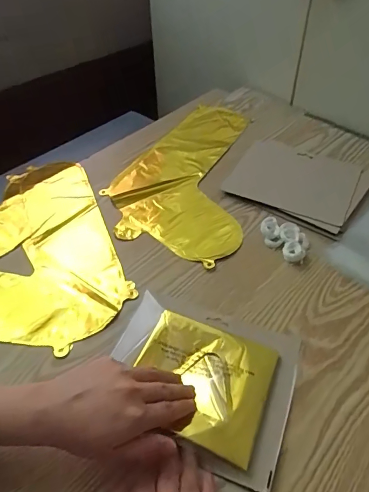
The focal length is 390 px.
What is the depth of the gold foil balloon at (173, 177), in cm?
67.4
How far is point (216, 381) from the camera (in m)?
0.395
